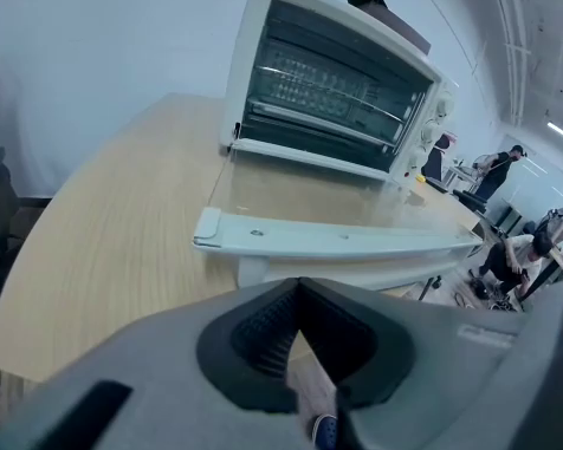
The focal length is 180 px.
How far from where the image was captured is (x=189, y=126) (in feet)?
1.136

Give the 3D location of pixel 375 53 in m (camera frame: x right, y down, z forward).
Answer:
(0.158, -0.284, 0.191)

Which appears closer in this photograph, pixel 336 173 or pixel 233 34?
pixel 336 173

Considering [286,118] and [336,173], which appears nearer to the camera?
[286,118]

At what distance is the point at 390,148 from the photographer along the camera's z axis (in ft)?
1.024

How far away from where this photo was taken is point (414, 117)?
25.6 cm

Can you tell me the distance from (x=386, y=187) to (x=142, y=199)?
44.3cm

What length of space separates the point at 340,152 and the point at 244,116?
19.5 cm

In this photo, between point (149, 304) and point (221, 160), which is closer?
point (149, 304)

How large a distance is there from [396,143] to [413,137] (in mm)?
37

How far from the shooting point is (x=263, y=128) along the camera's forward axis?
0.269 meters

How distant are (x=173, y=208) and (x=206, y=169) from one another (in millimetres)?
91

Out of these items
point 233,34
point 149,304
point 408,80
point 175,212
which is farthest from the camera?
point 233,34

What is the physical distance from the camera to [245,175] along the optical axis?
0.253 m

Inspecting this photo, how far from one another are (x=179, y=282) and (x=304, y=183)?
0.223m

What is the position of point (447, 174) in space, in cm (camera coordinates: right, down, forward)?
(306.2, -82.0, 241.9)

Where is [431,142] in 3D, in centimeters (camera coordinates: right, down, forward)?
(31.3, -16.2, 27.3)

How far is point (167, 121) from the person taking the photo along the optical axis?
0.346m

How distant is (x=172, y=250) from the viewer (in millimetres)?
138

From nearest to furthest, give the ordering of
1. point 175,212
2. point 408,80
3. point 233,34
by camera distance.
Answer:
point 175,212
point 408,80
point 233,34

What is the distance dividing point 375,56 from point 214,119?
422 mm

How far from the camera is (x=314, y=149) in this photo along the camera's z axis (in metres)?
0.303

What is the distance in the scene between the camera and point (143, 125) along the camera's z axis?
29.9 cm
